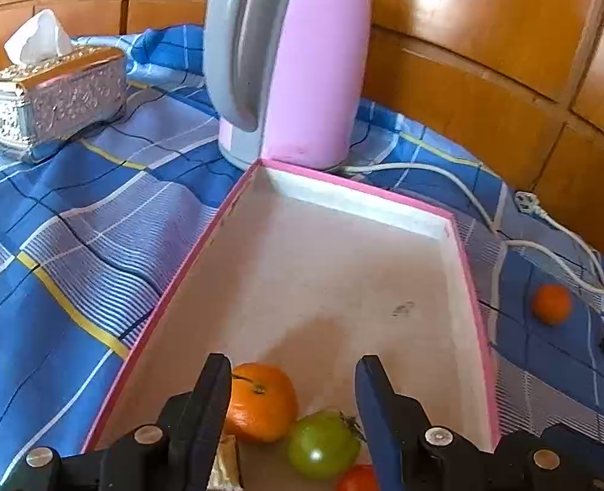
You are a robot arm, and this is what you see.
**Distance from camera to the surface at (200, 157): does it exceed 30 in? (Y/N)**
N.

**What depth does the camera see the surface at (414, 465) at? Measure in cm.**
The surface at (414, 465) sits about 6.8 cm away.

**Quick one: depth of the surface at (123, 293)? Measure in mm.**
The camera is 212 mm from the surface at (123, 293).

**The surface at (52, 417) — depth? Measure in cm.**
Close to 14.1 cm.

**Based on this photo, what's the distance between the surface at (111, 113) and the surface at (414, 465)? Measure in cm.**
Around 48.5 cm, point to point.

